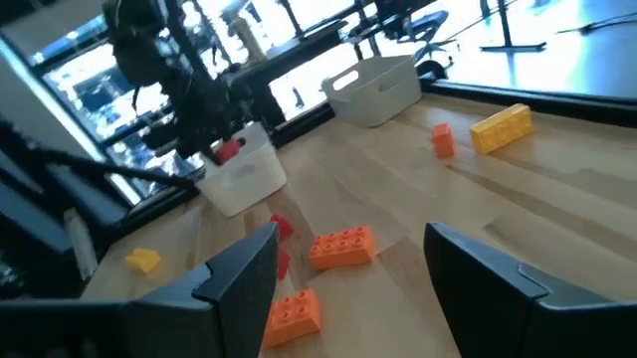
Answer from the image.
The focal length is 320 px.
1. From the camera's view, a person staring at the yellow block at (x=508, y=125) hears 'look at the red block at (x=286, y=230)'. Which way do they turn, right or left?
left
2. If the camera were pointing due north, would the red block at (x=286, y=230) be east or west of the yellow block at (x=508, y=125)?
west
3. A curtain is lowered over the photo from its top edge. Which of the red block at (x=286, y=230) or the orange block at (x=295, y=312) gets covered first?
the red block
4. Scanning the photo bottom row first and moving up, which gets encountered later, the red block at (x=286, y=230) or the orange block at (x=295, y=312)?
the red block
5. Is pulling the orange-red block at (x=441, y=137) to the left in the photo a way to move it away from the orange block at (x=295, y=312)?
no
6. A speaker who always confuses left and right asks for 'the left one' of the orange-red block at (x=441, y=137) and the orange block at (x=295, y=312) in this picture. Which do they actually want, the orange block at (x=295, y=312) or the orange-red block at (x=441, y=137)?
the orange-red block
